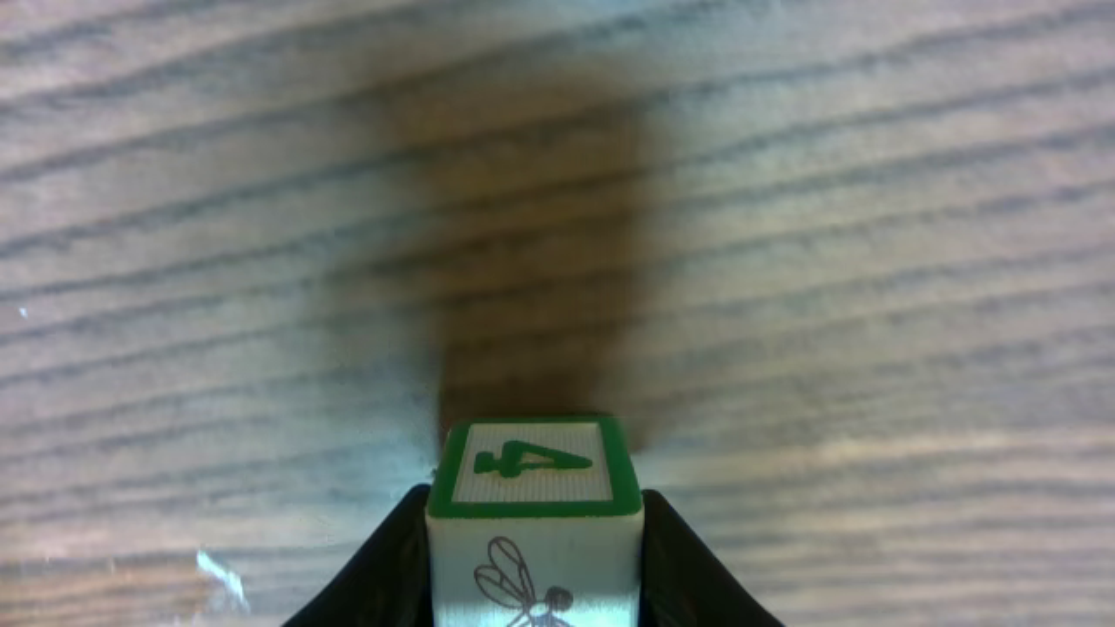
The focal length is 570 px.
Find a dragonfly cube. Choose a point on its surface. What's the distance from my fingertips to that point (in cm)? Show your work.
Where the fingertips would meet: at (551, 519), depth ≈ 9.5 cm
Dragonfly cube: at (535, 498), depth ≈ 7.8 cm
Forward = object depth - fingertip depth = 7.8 - 9.5 = -1.7 cm
Right of the fingertips ≈ -0.2 cm
Down from the fingertips ≈ -0.9 cm
Distance = √(forward² + right² + down²) = √((-1.7)² + (-0.2)² + (-0.9)²) = 1.9 cm
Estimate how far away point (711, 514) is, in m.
0.114
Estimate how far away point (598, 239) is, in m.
0.093
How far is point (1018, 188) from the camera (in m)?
0.093
